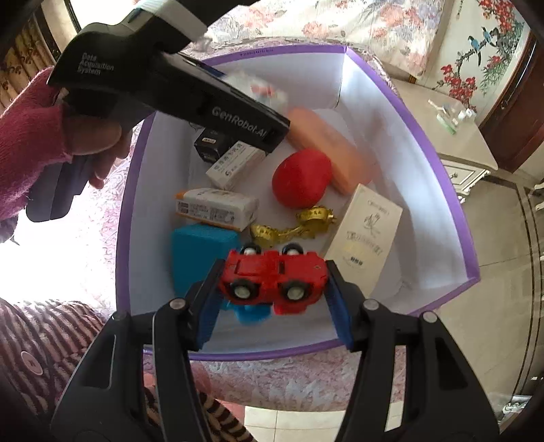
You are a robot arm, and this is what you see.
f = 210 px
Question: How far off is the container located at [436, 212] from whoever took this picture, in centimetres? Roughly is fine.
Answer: The camera depth at the container located at [436, 212] is 13 cm.

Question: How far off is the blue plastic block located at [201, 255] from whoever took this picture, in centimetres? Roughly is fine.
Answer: The camera depth at the blue plastic block located at [201, 255] is 16 cm.

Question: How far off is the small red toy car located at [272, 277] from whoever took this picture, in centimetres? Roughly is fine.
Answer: The camera depth at the small red toy car located at [272, 277] is 10 cm.

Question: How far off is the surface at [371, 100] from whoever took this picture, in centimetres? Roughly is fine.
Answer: The camera depth at the surface at [371, 100] is 19 cm.

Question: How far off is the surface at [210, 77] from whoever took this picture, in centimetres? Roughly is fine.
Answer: The camera depth at the surface at [210, 77] is 8 cm.

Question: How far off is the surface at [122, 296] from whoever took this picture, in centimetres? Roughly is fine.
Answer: The camera depth at the surface at [122, 296] is 10 cm.

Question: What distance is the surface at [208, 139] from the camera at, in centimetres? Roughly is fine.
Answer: In camera coordinates, the surface at [208, 139] has a depth of 23 cm.

